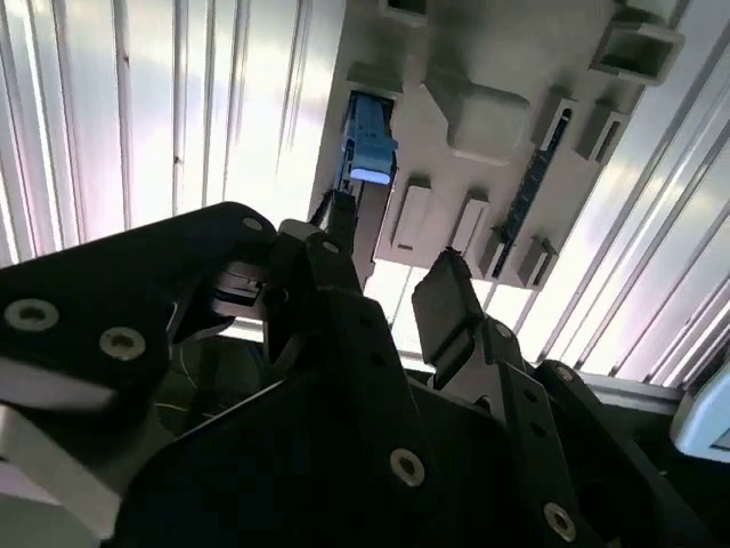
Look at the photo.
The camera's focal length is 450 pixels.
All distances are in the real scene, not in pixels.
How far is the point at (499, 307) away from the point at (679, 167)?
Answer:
18.1 centimetres
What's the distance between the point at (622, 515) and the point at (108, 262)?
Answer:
10.6 centimetres
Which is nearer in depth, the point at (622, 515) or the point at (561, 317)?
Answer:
the point at (622, 515)
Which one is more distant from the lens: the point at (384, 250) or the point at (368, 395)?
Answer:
the point at (384, 250)
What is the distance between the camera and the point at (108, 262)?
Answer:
7.7 centimetres
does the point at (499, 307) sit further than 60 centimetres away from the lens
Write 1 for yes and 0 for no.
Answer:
0
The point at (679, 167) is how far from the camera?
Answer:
34.9 centimetres
